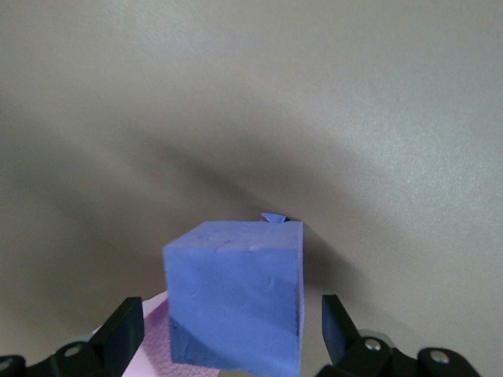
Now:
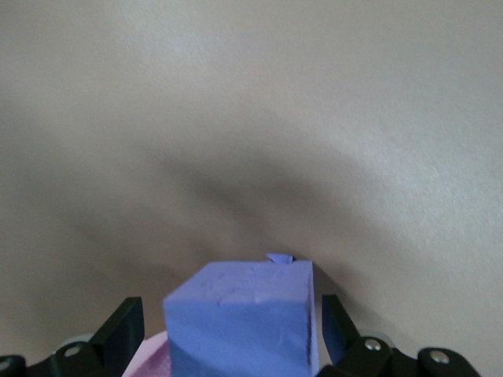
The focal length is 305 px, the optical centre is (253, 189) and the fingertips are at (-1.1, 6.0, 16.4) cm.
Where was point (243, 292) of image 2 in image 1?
[238, 243]
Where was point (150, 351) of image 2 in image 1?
[151, 309]
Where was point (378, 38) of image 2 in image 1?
out of view
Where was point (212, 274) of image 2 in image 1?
[208, 230]
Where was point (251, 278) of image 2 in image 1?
[246, 233]
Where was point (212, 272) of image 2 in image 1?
[208, 228]
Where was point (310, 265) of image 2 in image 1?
[301, 225]
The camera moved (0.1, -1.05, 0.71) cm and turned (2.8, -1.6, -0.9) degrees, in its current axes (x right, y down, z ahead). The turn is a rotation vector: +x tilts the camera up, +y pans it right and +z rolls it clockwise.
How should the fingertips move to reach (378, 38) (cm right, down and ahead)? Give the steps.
Same point in image 1: out of view, so can't triangulate
Depth ≈ 15.6 cm
Right of the camera ≈ 6.5 cm
Down from the camera ≈ -7.9 cm
Offset = (right, down, depth) − fingertips = (6.5, -7.9, 15.6) − (-1.1, 6.0, 16.4) = (7.6, -13.9, -0.8) cm
Would closing now pinch that exact spot? no
